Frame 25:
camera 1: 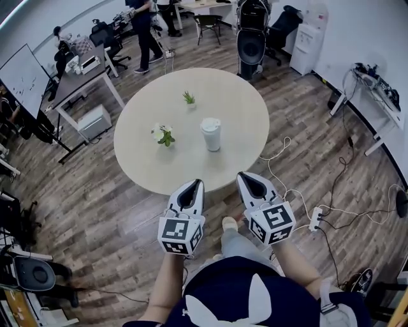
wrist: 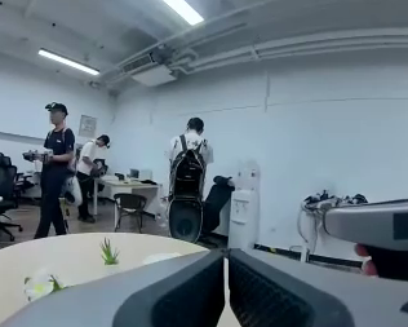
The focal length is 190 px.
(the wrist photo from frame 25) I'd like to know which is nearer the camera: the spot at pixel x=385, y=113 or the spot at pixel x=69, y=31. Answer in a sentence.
The nearer to the camera, of the spot at pixel x=385, y=113 and the spot at pixel x=69, y=31, is the spot at pixel x=385, y=113.
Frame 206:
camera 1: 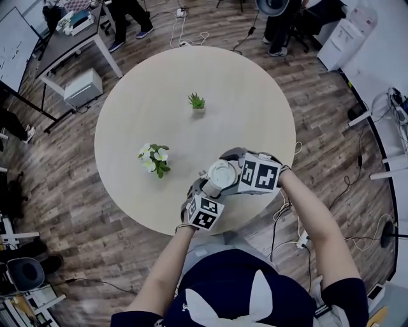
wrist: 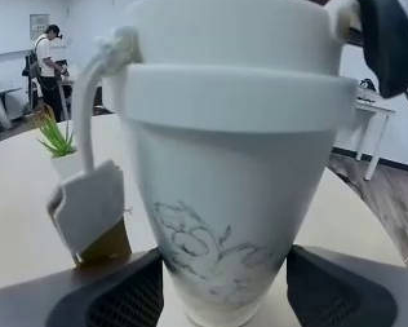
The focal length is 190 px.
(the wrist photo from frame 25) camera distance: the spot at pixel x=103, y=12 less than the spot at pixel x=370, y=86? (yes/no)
no
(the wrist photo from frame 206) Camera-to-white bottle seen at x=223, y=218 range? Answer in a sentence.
The camera is separated from the white bottle seen at x=223, y=218 by 0.05 m.
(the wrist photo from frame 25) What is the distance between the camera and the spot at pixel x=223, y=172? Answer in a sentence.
The spot at pixel x=223, y=172 appears at a camera distance of 3.08 m.
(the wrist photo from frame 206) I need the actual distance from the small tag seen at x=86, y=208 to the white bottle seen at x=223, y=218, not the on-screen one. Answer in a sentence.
The small tag seen at x=86, y=208 and the white bottle seen at x=223, y=218 sit about 0.04 m from each other.
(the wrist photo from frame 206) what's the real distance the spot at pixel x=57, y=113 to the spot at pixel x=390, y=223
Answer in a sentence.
The distance from the spot at pixel x=57, y=113 to the spot at pixel x=390, y=223 is 4.56 m.
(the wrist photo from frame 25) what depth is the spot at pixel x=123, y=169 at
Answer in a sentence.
Looking through the camera, the spot at pixel x=123, y=169 is about 4.63 m away.
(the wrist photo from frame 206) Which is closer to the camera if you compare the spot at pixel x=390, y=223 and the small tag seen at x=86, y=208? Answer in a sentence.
Between the small tag seen at x=86, y=208 and the spot at pixel x=390, y=223, the nearer to the camera turns out to be the small tag seen at x=86, y=208.
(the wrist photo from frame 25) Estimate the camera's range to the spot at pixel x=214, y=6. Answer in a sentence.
The spot at pixel x=214, y=6 is at a depth of 2.35 m.
